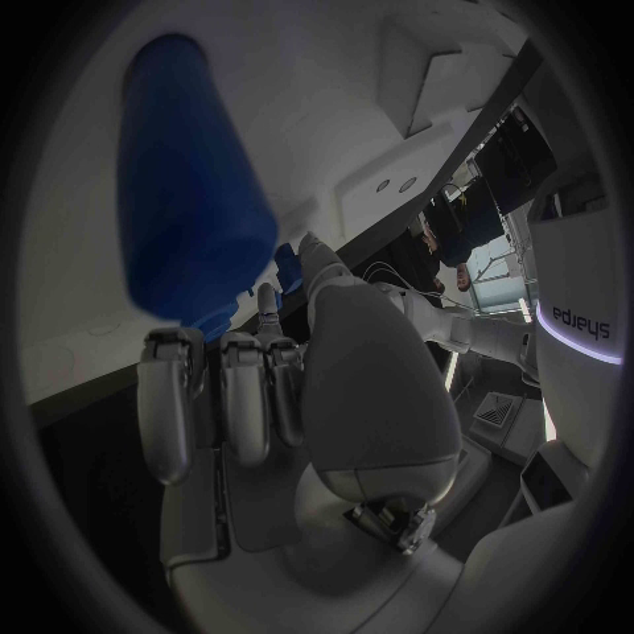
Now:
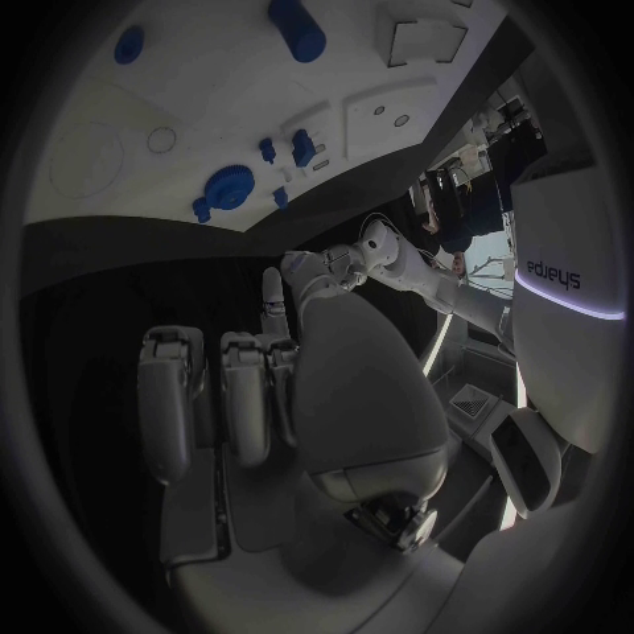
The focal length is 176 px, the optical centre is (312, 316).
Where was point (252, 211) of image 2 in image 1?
[245, 312]
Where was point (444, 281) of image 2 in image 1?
[457, 321]
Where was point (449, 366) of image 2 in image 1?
[468, 378]
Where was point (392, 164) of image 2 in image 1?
[394, 218]
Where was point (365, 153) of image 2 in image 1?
[365, 225]
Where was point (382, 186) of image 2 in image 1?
[382, 237]
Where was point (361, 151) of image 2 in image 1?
[361, 225]
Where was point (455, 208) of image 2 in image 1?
[452, 223]
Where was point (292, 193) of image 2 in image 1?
hidden
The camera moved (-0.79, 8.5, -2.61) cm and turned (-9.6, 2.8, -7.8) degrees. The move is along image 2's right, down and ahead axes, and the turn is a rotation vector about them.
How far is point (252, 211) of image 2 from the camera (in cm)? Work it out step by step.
Match in image 1: (245, 312)
Lens distortion: too large to triangulate
Depth ≈ 28.3 cm
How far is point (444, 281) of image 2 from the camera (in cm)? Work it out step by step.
Match in image 1: (457, 321)
Lens distortion: too large to triangulate
Depth ≈ 45.0 cm
